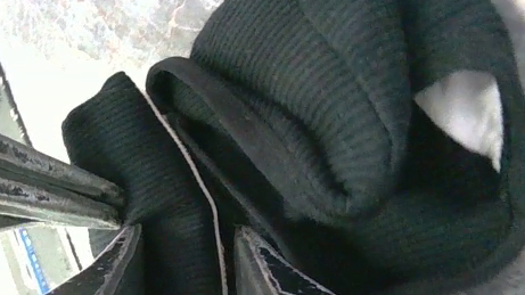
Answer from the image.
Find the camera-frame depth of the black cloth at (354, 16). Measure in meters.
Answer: about 0.093m
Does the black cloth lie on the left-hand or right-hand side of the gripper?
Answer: right
